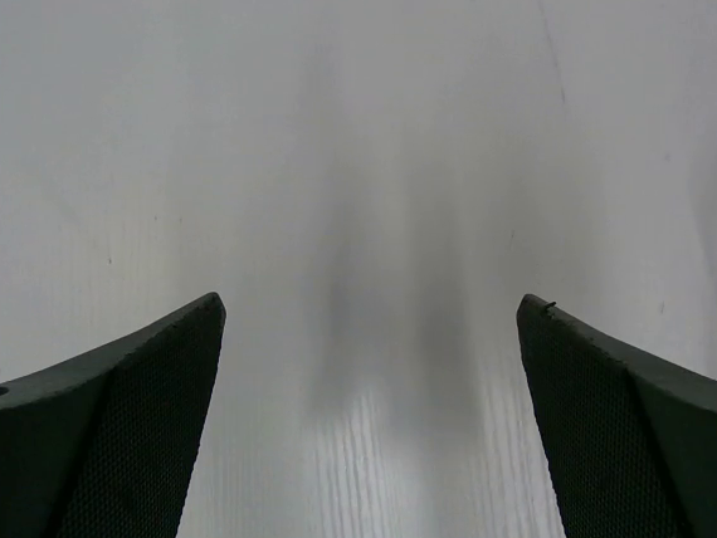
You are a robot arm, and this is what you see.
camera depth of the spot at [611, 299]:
27.1 centimeters.
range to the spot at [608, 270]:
27.5 centimeters.
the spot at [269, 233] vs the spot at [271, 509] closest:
The spot at [271, 509].
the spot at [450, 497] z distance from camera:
25.4 centimeters.
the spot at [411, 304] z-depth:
28.1 centimeters.
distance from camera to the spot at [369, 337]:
27.9 centimeters.
